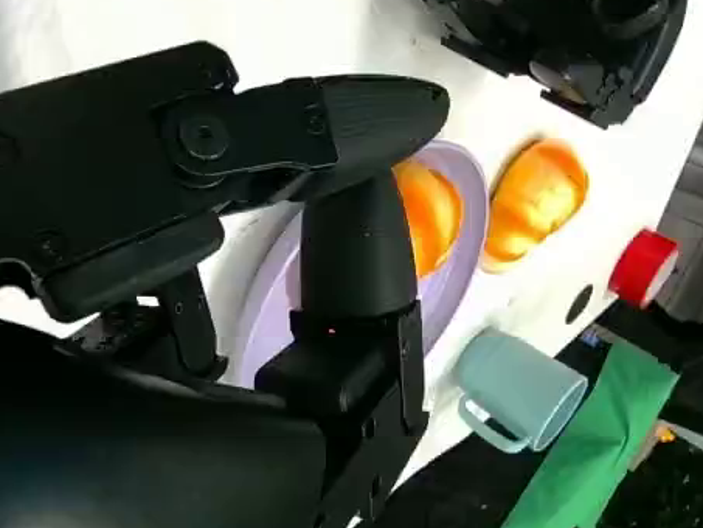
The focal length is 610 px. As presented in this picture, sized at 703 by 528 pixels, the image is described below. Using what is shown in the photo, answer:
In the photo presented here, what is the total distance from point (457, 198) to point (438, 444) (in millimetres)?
386

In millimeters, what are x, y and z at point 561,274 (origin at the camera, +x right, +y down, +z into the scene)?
(221, 11, 648)

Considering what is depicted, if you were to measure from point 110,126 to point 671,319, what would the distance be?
1.702 meters

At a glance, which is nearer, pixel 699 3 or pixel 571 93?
pixel 571 93

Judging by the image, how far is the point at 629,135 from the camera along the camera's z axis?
1.943 feet

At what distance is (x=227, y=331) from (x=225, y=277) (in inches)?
1.25

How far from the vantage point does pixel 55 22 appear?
0.181 m

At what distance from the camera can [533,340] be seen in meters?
0.697

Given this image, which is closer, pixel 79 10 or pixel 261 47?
pixel 79 10

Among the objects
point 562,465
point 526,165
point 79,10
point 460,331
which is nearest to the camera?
point 79,10

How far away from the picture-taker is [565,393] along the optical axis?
51.4cm

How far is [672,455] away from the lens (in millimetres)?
4280

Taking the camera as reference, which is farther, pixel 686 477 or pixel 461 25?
pixel 686 477

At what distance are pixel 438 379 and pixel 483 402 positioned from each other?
47 millimetres

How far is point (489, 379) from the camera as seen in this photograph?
1.782 ft

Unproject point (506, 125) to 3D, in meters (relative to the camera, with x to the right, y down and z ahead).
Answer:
(0.103, -0.092, 0.410)

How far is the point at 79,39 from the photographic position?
0.620 feet

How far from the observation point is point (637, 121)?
0.590 metres

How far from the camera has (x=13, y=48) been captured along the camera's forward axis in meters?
0.176

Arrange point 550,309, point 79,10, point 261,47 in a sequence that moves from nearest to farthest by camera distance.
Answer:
point 79,10 < point 261,47 < point 550,309

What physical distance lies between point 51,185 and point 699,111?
814mm

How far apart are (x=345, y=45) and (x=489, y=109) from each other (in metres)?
0.143

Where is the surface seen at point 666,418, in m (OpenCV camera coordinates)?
(0.751, 0.370, 1.446)
